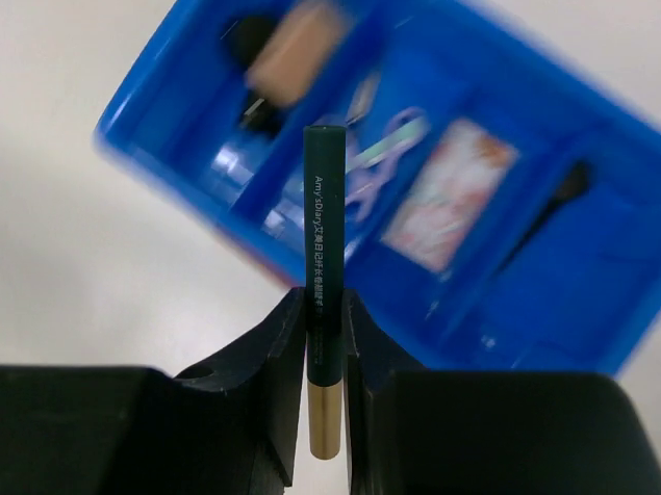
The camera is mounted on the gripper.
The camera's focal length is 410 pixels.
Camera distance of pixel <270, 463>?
2.9 in or so.
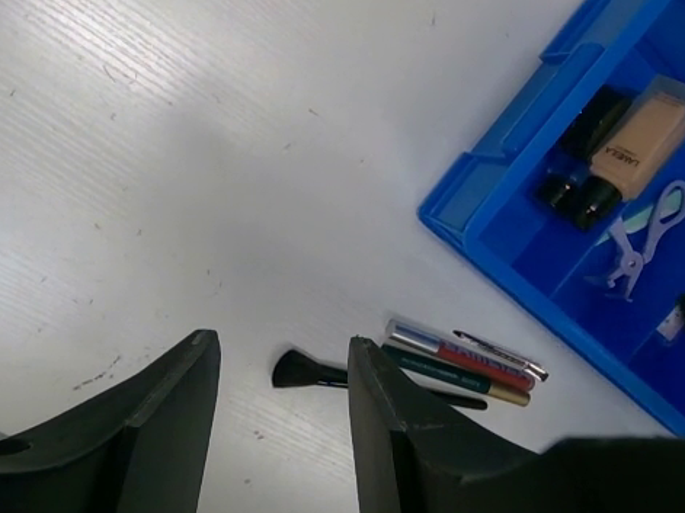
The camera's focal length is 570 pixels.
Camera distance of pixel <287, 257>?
15.3 in or so.
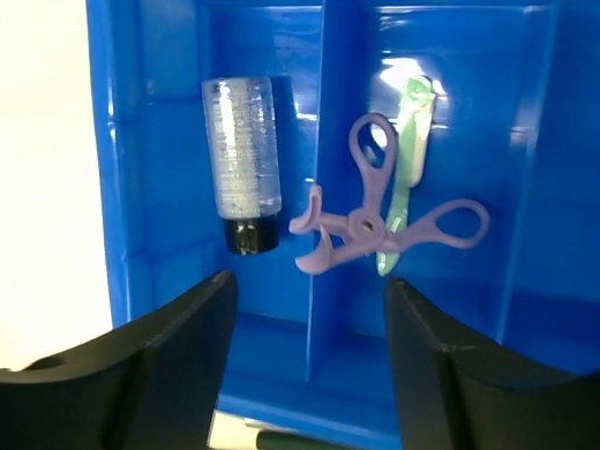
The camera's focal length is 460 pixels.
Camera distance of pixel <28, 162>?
12.7 in or so.
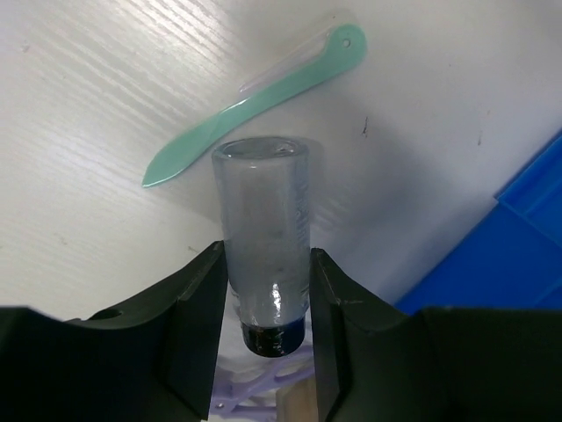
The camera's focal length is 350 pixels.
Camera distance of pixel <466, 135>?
5.8 in or so.
